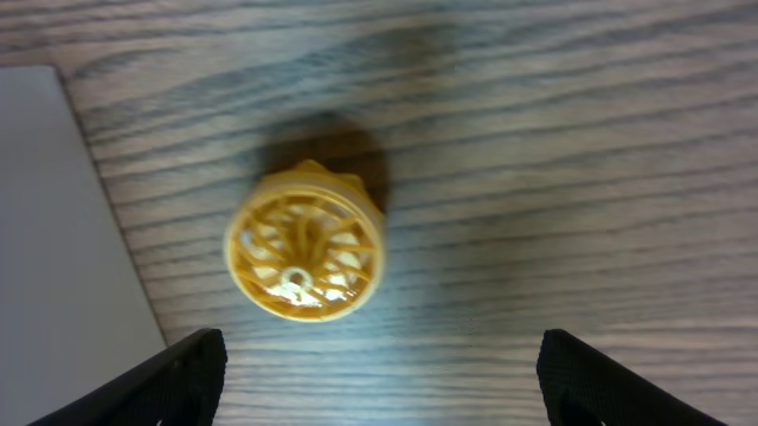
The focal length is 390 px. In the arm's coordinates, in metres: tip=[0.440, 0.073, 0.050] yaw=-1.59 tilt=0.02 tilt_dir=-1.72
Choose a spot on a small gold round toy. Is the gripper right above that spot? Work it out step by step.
Small gold round toy: pixel (306, 258)
Where the gripper would land: (374, 279)
Offset right in the picture: about -0.019 m
Offset up in the picture: about 0.012 m
Picture right, in the arm's axes = (cos(yaw), sin(yaw)) = (cos(-1.59), sin(-1.59)) = (-0.019, -1.000)
Picture up, in the arm's axes = (-sin(yaw), cos(yaw)) = (1.000, -0.019)
Move = offset right * picture right + offset up * picture up = -0.019 * (-0.019, -1.000) + 0.012 * (1.000, -0.019) = (0.012, 0.019) m
New position = tip + move = (0.440, 0.073) + (0.012, 0.019) = (0.452, 0.092) m
Distance to move = sqrt(0.012^2 + 0.019^2) = 0.022 m
Lined up (within 0.02 m)? 0.022 >= 0.02, so no
